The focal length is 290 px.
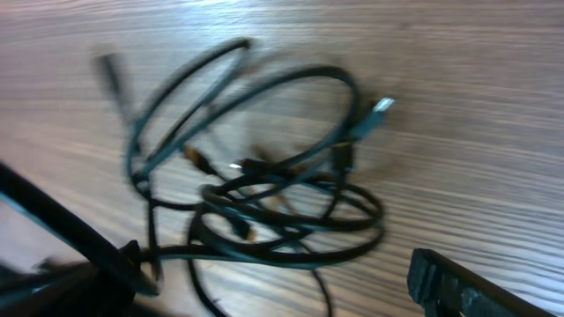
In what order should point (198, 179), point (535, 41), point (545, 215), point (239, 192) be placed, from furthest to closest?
point (198, 179)
point (239, 192)
point (545, 215)
point (535, 41)

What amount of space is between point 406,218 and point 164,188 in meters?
0.23

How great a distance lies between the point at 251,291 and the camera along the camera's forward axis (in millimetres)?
289

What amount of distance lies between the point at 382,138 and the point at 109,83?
0.26 m

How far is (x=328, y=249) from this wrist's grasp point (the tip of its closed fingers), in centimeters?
15.4

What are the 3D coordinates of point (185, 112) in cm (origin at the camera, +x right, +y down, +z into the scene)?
(-8.4, -4.1, 25.6)

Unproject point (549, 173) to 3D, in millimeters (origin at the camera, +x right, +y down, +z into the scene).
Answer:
(155, 9, 162)

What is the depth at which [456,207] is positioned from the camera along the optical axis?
188 mm

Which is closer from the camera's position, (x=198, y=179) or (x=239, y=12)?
(x=239, y=12)

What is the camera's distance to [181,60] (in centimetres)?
24.1

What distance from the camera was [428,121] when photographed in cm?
17.9

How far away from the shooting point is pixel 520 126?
16.1 cm

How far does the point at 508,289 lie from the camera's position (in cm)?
18.9

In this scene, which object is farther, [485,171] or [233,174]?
[233,174]

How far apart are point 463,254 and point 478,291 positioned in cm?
15.5

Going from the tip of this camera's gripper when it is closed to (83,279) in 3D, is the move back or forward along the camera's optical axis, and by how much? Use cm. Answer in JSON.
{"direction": "back", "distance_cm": 2.6}

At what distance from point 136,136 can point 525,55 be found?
0.31 metres

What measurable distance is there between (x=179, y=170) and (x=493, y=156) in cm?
25.3

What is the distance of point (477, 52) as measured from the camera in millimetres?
159

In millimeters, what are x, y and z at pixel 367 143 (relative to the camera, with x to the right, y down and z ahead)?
(61, -10, 199)

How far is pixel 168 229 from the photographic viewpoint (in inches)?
12.34

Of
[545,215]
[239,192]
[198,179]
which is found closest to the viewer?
[545,215]

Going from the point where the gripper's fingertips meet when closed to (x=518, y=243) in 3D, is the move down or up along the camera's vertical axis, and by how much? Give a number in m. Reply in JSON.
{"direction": "down", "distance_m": 0.019}

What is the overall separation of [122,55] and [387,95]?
23.8 centimetres

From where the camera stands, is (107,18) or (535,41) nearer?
(535,41)

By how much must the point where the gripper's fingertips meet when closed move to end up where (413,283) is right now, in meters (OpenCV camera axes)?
(0.046, 0.008, 0.002)

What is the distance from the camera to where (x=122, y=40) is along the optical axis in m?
0.26
